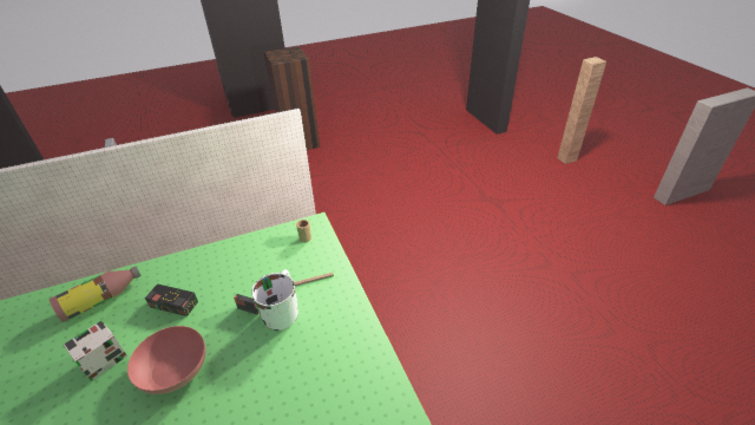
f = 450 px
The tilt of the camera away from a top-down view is 51 degrees.
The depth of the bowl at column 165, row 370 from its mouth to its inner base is 4.5 cm.
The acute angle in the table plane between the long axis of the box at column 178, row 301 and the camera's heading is 72 degrees.
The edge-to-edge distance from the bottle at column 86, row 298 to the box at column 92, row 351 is 11.7 cm.
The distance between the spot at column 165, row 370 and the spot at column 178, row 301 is 16.3 cm.
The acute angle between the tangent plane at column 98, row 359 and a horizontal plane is 90 degrees.
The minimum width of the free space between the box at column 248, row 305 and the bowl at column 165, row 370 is 11.1 cm.
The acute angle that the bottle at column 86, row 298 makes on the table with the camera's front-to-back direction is 51 degrees.
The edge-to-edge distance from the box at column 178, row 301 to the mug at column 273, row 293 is 17.2 cm.
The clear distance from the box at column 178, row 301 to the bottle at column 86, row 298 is 6.9 cm.
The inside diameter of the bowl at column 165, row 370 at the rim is 15.0 cm.
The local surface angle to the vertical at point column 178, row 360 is 90 degrees.
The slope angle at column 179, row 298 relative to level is 1 degree.
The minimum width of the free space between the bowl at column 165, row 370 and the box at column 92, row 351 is 4.3 cm.
